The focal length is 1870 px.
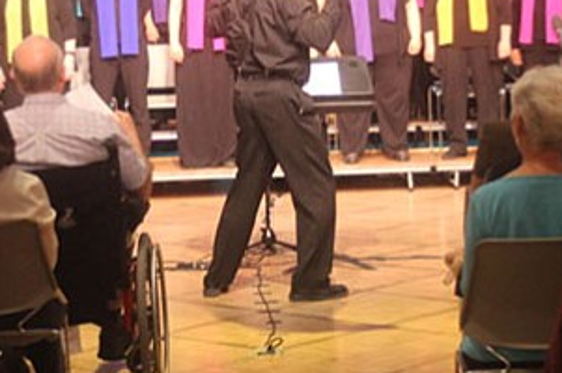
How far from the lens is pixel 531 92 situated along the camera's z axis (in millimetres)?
4932

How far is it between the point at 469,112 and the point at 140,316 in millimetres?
8925

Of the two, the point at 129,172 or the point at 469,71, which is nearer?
the point at 129,172

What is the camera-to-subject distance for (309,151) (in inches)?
336

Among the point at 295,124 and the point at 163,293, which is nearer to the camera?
the point at 163,293

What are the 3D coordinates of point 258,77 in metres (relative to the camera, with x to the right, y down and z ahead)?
(-0.10, -0.50, 8.58)

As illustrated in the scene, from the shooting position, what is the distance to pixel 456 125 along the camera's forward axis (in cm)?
1354

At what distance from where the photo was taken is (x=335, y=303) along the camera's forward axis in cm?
852

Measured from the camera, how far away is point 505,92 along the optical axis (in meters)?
14.0

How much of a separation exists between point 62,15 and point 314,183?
5515mm

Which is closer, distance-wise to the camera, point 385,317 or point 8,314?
point 8,314

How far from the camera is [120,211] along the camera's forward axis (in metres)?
6.17

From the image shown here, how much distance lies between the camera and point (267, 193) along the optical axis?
9.45m

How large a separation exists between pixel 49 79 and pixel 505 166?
1706mm

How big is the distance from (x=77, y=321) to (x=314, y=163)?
2.55 metres

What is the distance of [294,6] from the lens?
8.43m

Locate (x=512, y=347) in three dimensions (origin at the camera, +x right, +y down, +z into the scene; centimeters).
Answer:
(60, 42, 484)

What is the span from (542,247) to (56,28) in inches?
365

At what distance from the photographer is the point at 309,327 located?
797 cm

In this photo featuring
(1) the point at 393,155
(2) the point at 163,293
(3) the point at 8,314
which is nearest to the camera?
(3) the point at 8,314

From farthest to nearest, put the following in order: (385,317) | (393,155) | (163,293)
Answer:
1. (393,155)
2. (385,317)
3. (163,293)

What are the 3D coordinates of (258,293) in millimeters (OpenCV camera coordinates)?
(-106, 509, 8861)

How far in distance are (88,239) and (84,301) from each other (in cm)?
22
